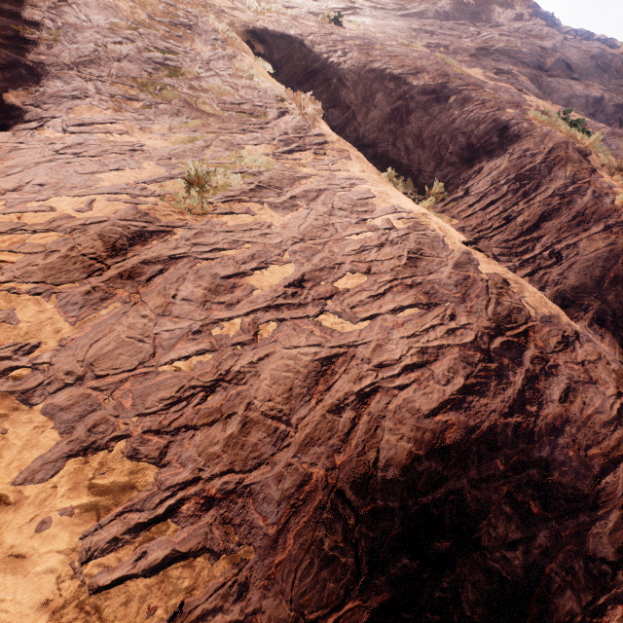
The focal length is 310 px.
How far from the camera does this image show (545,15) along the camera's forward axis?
24875mm

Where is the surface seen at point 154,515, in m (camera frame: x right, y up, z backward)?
(-1.36, -1.77, -2.70)

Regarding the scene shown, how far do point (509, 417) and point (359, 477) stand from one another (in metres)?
1.86

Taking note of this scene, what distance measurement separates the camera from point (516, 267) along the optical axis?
7273 mm

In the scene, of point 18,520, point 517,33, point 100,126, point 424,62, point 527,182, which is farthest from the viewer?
point 517,33

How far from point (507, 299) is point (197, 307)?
4.35 meters

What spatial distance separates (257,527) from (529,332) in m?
4.09

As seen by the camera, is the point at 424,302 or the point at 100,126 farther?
the point at 100,126

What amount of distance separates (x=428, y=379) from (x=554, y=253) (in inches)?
239

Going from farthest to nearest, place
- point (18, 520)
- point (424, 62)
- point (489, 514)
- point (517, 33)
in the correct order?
point (517, 33), point (424, 62), point (489, 514), point (18, 520)

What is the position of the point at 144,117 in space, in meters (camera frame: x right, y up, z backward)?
(-3.50, 4.07, -6.53)

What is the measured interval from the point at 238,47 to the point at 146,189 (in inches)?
288

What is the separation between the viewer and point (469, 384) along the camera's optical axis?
3.69 meters

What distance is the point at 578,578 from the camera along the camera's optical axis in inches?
125

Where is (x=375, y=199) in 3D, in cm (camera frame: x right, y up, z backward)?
(131, 231, -640)

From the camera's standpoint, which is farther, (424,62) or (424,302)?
(424,62)

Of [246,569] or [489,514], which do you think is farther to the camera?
[489,514]

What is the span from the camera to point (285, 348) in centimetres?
375

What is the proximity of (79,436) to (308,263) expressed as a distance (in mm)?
3360

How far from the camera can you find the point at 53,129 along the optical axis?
5.53 meters

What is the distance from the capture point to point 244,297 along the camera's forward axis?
409 cm

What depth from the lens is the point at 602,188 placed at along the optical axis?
26.1ft

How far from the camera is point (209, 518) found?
2.78m
